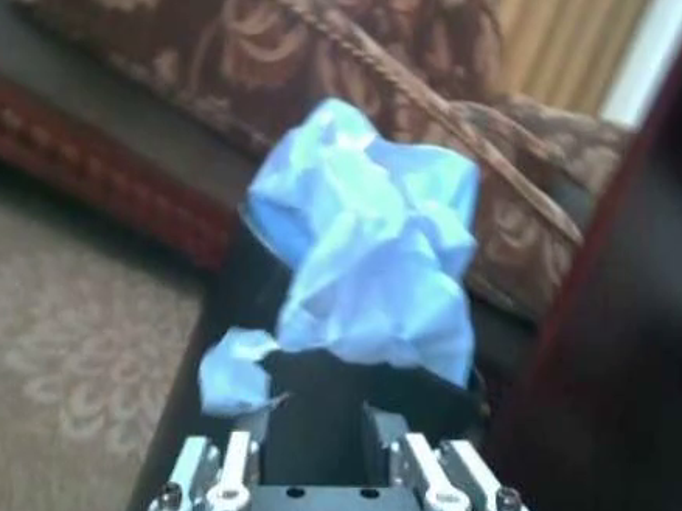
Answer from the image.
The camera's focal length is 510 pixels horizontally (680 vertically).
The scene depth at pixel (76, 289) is 0.70 meters.
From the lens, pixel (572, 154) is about 1.47 meters away.
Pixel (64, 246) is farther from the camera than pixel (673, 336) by 0.14 meters.
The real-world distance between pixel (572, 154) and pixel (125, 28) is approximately 1.24 meters.
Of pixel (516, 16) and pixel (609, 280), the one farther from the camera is pixel (516, 16).
